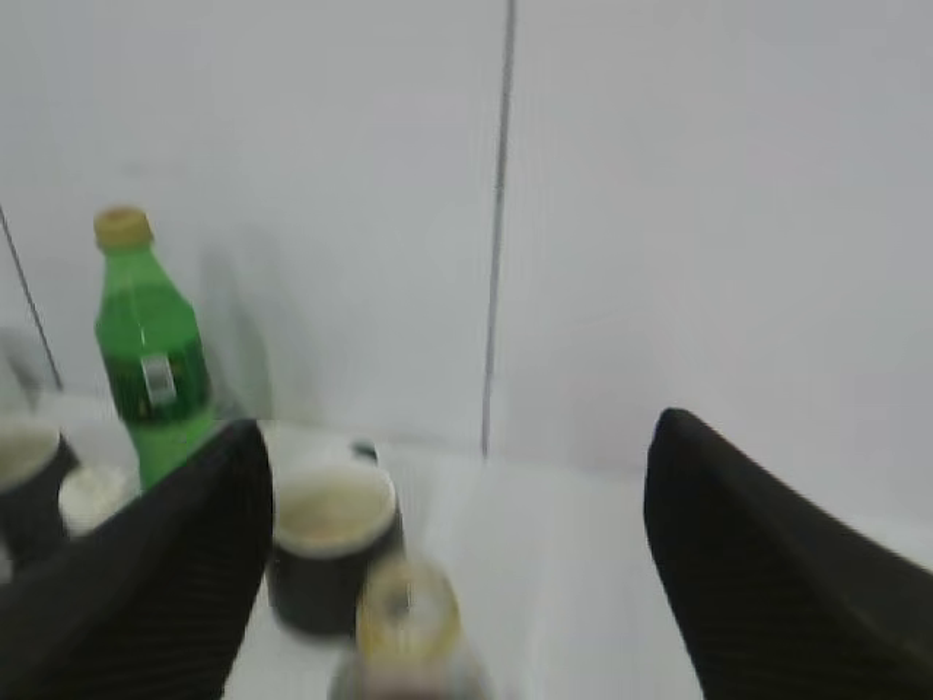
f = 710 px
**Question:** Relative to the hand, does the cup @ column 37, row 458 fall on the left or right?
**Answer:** The cup @ column 37, row 458? left.

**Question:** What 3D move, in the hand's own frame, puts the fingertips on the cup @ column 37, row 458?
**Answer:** Move the gripper 10.4in to the left, 7.6in down and 11.3in forward.

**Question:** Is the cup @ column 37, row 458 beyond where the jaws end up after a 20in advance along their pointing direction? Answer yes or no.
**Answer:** no

